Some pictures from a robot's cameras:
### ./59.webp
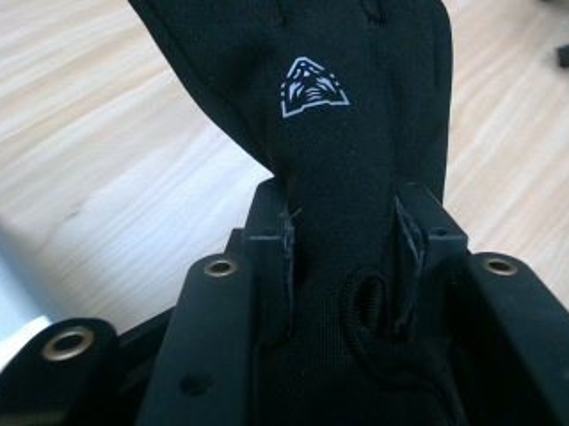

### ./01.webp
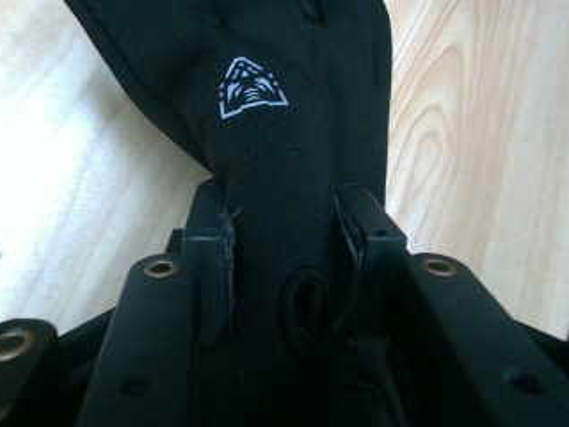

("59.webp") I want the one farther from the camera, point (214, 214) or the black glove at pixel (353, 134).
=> point (214, 214)
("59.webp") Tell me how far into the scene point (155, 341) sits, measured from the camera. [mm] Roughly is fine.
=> 72
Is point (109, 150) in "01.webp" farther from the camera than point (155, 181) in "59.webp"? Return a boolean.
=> False
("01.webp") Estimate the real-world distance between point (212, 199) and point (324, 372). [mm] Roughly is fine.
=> 46
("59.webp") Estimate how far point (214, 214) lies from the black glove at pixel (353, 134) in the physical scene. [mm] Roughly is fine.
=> 168
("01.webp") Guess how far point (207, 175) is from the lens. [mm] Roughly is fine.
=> 134
